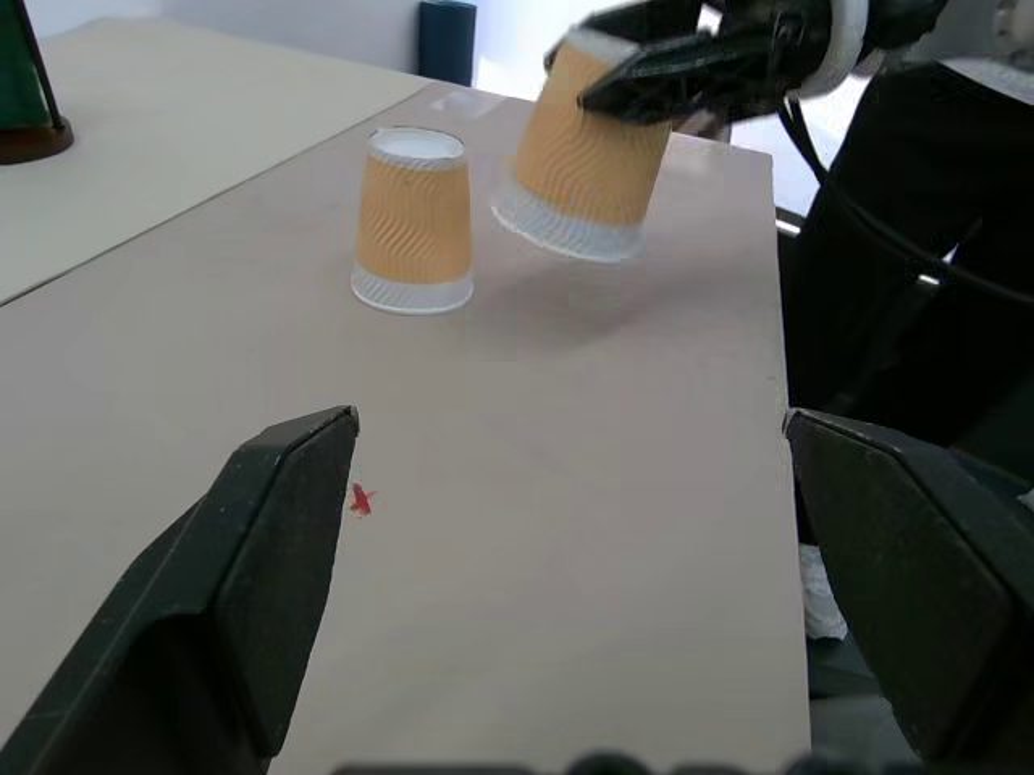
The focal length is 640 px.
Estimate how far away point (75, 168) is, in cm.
45.4
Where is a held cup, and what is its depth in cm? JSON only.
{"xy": [590, 162], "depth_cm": 30.4}
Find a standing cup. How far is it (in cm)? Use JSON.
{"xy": [414, 218], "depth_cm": 33.5}
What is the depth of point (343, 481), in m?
0.097
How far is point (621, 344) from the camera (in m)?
0.363
